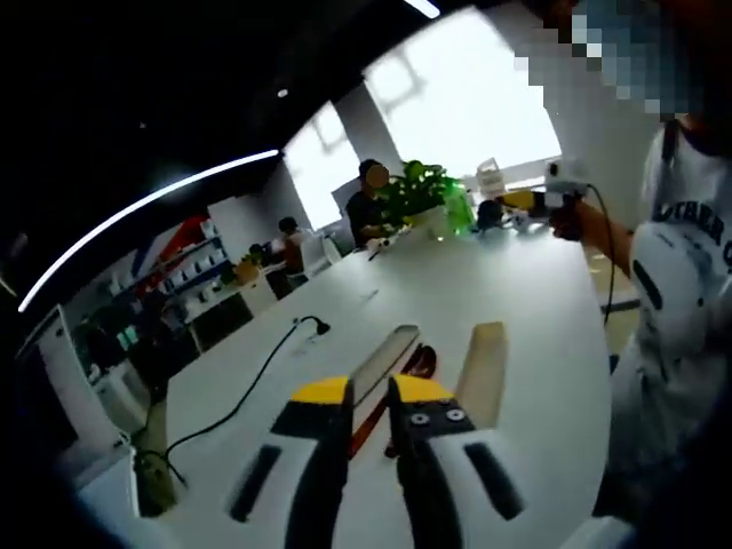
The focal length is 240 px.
Given the wooden cutlery case located at (486, 372) and pixel (216, 368), return the one closer to the camera. Tell me briefly.
Answer: the wooden cutlery case located at (486, 372)
Given the white desk located at (503, 286) and pixel (289, 148), return the one closer to the camera. Tell me briefly.
Answer: the white desk located at (503, 286)
Given pixel (343, 414) and pixel (181, 291), return the one closer to the camera. Tell me briefly.
Answer: pixel (343, 414)
Given pixel (213, 309) and pixel (353, 312), return the one closer to the camera. Tell me briefly.
Answer: pixel (353, 312)
depth of pixel (516, 233)
Measure in mm. Roughly is fine. Answer in a sentence.
Answer: It's about 674 mm away.
How far is the white desk located at (503, 286) from the wooden cutlery case located at (486, 372) in mm? Roughly is fine. Tell me briefly.
Answer: 233 mm
